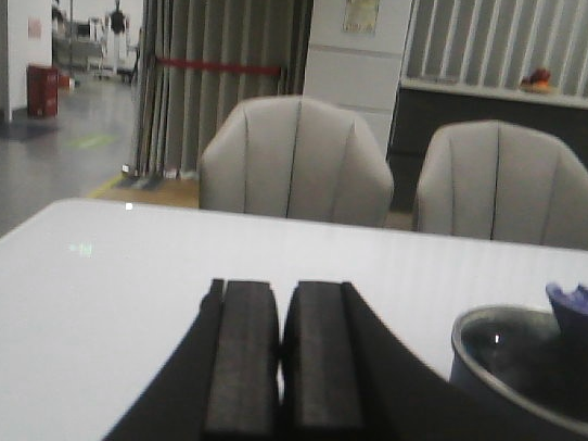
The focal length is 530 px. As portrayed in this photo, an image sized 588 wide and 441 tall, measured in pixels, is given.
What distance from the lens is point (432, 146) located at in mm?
1360

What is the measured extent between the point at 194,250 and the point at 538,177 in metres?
0.992

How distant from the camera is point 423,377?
8.4 cm

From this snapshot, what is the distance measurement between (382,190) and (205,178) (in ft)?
1.411

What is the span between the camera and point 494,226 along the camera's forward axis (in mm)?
1399

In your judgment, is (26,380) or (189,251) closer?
(26,380)

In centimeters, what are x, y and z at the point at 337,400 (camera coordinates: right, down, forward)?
(0.7, 2.8, 8.4)

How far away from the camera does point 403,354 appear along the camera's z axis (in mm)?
89

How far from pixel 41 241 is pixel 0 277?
11.4cm

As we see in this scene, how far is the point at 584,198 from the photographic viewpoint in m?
1.302

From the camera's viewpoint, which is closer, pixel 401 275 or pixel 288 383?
pixel 288 383

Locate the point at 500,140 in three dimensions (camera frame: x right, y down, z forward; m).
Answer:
(0.542, -0.210, 1.399)

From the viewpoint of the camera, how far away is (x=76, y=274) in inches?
24.92

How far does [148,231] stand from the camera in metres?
0.787

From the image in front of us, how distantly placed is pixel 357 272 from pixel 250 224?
0.713ft

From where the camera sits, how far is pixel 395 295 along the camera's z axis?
68.1 centimetres

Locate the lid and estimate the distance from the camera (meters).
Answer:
(548, 362), 0.382 meters

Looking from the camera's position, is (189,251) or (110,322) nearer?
(110,322)
